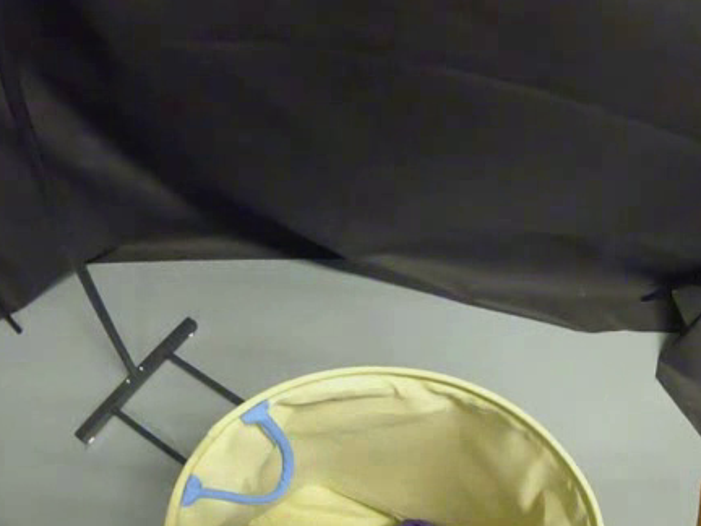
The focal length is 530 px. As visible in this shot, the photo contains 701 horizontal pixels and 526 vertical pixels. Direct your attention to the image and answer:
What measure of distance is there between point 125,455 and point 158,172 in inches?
20.85

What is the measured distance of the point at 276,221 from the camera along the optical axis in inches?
35.88

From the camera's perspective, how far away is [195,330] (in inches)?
34.71

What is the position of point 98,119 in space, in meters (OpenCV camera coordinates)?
(-0.404, -0.282, 0.750)

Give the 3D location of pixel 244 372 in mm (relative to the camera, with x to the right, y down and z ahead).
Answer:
(-178, 202, 831)

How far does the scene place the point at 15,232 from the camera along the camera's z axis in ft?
2.787

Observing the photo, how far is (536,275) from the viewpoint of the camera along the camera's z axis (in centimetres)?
94.7

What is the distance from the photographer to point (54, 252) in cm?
90.5

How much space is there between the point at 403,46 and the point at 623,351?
813mm

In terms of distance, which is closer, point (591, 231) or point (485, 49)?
point (485, 49)

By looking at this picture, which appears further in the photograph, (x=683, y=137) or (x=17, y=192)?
(x=17, y=192)

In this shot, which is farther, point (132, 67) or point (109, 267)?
point (109, 267)

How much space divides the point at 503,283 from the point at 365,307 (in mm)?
272

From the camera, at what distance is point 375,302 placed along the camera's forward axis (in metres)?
0.956

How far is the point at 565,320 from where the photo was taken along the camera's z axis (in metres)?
0.974

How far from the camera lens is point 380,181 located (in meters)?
0.822

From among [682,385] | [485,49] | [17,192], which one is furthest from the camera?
[682,385]

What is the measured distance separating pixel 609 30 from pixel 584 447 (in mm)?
782

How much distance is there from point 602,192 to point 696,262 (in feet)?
0.988

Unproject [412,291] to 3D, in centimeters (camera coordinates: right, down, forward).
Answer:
(11.9, 6.0, 98.4)

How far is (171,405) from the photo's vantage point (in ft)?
2.566

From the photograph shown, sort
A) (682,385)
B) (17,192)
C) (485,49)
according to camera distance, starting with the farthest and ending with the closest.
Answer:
1. (682,385)
2. (17,192)
3. (485,49)

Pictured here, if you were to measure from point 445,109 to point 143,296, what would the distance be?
2.128 ft
